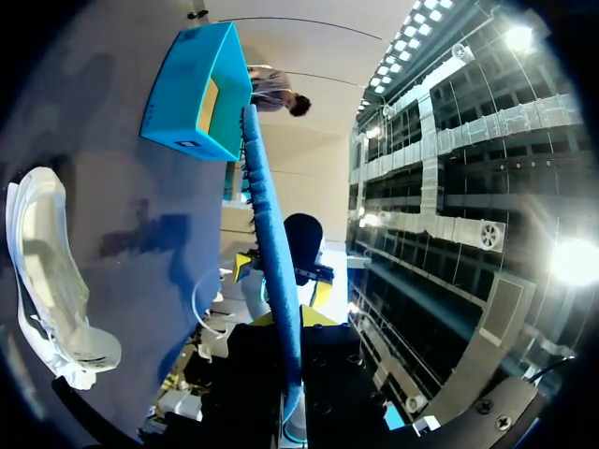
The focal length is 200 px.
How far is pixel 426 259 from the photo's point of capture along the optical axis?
4.000 m

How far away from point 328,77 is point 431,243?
4049 mm

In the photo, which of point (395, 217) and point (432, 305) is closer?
point (432, 305)

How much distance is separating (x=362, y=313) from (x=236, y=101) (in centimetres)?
679.4

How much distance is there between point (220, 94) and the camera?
0.582 meters

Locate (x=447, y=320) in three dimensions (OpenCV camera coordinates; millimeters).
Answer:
(3029, 1844, 2819)

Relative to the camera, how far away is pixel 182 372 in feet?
5.407

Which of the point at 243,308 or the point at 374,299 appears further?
the point at 374,299

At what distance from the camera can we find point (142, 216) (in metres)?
0.338

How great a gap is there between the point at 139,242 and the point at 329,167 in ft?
7.939

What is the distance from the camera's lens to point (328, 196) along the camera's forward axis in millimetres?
2448

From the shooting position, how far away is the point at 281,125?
8.026ft

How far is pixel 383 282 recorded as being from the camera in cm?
526.6

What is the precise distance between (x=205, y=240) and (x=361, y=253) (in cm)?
625.7

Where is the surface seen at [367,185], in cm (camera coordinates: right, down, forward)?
(230.1, -143.2, 615.7)

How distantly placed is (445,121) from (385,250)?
3.975 m

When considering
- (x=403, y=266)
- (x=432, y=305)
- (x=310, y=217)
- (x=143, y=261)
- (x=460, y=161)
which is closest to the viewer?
(x=310, y=217)

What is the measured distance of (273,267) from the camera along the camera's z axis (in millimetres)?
65

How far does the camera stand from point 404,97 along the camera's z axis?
3943 mm

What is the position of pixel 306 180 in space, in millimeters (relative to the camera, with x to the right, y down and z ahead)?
(111, -613, 2431)

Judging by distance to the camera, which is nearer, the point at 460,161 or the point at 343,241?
the point at 343,241

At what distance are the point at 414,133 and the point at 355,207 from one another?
3.300m

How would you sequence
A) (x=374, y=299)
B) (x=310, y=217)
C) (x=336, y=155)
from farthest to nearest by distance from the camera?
(x=374, y=299)
(x=336, y=155)
(x=310, y=217)
